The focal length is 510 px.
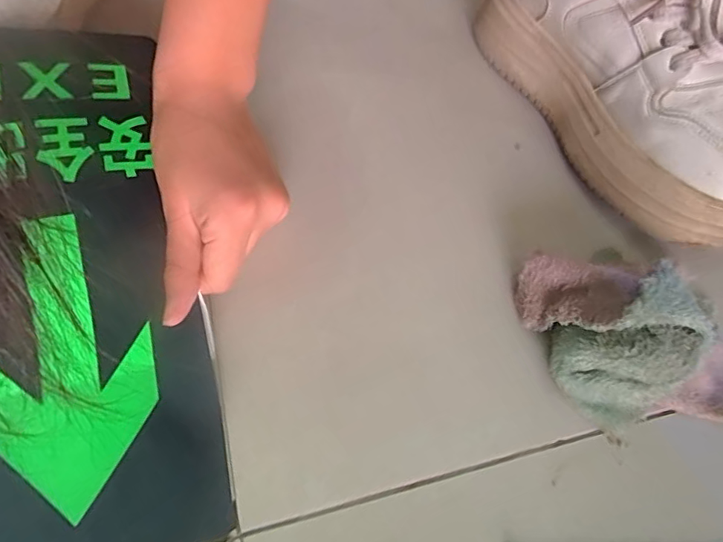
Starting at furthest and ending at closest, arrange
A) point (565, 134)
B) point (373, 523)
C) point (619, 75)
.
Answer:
point (565, 134)
point (619, 75)
point (373, 523)

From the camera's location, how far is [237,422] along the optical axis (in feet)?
0.849

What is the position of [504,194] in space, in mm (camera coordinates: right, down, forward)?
(96, -51, 340)

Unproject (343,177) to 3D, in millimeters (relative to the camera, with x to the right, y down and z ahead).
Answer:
(-12, -64, 346)

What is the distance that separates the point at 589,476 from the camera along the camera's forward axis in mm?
251

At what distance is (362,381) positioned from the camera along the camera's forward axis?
26.8 centimetres

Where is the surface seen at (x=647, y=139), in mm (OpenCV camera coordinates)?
(164, -75, 288)

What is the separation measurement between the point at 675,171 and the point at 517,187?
0.094 m

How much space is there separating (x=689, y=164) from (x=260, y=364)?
25.6 centimetres

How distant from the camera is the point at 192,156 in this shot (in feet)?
0.819

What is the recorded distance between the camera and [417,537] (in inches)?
9.30

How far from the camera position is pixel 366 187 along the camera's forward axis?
0.341 m

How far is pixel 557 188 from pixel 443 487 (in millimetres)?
210

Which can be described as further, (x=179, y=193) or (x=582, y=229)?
(x=582, y=229)

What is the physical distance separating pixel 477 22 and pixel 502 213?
17.7cm

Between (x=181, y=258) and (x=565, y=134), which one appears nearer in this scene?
(x=181, y=258)

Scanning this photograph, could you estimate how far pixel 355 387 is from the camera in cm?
26.7

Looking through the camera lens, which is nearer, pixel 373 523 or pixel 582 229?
pixel 373 523

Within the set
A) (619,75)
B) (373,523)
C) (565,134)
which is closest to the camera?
(373,523)

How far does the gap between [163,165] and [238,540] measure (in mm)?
187

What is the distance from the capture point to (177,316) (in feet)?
0.845

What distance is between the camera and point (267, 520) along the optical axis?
0.780 feet

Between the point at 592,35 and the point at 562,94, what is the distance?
0.043 m
